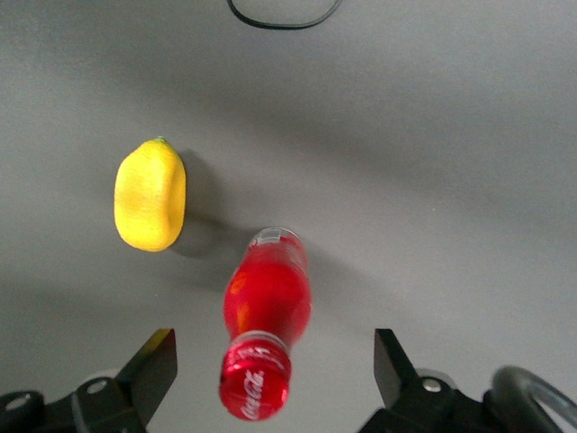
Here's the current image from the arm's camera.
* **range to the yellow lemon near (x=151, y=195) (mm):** 241
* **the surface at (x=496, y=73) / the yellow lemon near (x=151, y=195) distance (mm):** 289
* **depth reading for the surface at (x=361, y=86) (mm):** 283
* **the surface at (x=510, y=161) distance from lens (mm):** 296
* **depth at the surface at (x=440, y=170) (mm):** 296
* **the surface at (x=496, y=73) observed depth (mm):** 284
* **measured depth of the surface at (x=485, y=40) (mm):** 280
